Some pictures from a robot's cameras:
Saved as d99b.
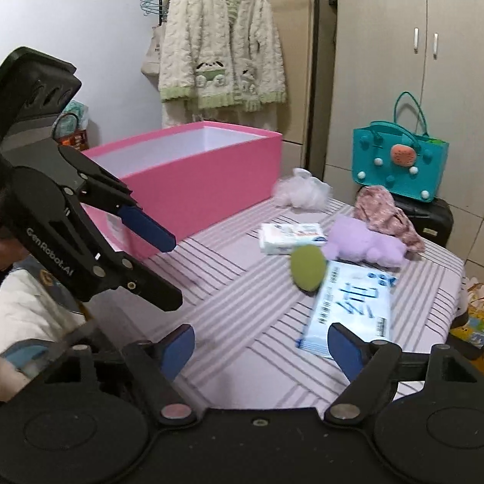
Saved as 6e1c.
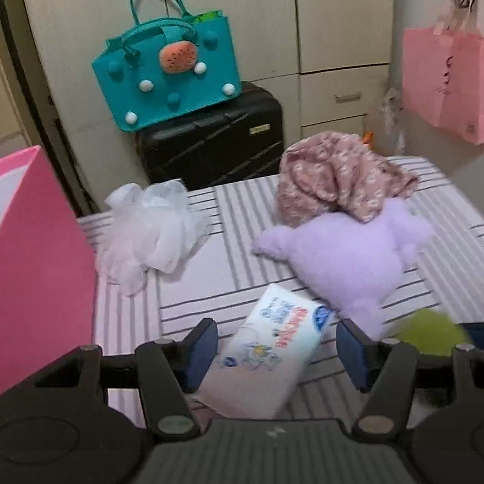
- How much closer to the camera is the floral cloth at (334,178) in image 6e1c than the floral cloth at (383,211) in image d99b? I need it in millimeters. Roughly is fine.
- 110 mm
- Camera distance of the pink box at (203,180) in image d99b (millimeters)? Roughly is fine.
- roughly 341 mm
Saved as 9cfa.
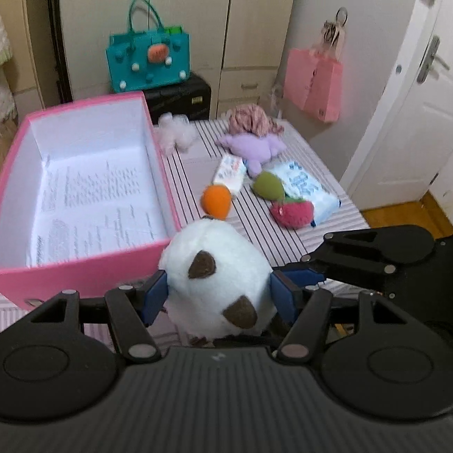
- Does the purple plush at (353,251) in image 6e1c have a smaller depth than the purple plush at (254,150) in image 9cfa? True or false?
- true
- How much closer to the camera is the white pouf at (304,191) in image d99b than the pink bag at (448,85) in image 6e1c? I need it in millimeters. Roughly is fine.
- 282 mm
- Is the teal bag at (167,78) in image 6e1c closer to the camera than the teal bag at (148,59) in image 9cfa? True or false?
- true
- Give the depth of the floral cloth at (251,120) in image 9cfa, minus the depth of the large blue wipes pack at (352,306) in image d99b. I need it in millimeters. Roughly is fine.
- 180 mm
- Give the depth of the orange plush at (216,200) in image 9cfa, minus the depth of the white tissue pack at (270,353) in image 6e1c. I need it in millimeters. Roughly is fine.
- 173 mm
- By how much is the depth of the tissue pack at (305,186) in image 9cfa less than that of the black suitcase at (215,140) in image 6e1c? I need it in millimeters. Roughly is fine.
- 324 mm
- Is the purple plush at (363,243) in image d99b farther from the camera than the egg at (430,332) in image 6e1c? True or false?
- true
